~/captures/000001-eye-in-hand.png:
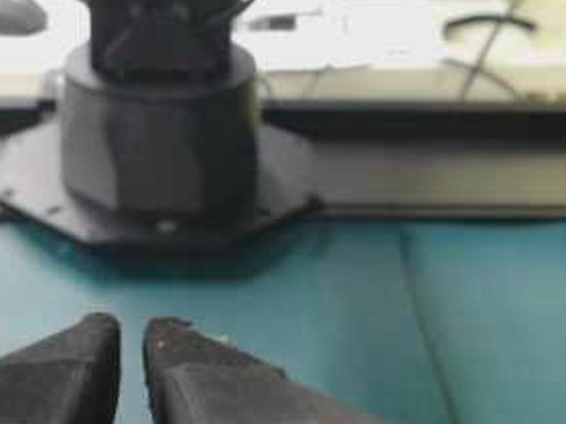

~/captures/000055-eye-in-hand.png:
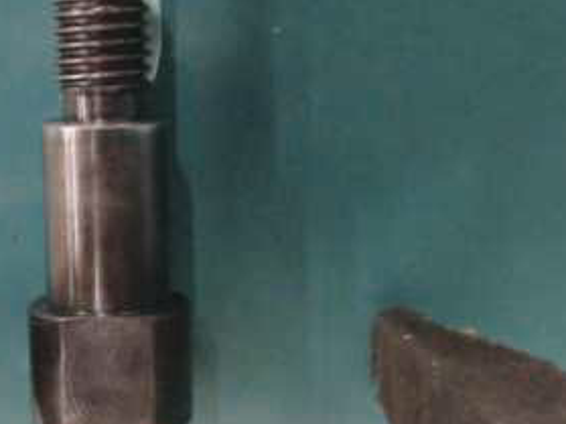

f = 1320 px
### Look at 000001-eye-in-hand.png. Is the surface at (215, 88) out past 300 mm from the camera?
yes

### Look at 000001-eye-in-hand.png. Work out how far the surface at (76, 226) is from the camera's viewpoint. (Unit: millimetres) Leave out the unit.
737

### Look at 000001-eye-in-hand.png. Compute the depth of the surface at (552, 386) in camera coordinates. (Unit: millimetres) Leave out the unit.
659

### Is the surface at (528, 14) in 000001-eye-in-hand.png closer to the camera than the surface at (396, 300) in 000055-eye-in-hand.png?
no

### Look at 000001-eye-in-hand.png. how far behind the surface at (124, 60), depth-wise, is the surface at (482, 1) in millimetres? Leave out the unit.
494

